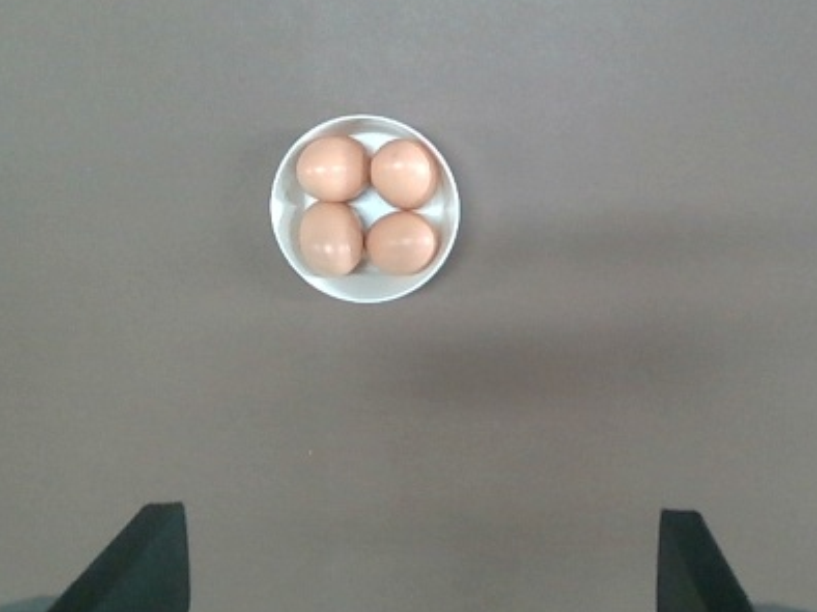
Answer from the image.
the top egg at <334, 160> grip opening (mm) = 43
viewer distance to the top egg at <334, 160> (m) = 0.495
